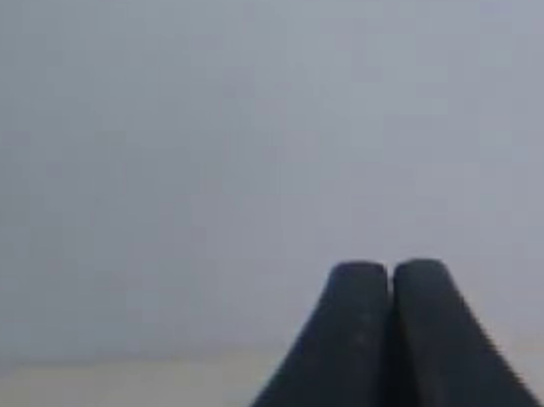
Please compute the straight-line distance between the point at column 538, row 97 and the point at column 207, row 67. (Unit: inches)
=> 8.5 inches.
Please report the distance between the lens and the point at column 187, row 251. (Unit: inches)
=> 27.5 inches.
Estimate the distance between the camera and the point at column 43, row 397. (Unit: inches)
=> 28.5 inches.
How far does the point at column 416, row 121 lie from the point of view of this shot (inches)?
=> 25.3 inches.
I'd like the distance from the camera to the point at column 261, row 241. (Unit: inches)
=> 27.1 inches.
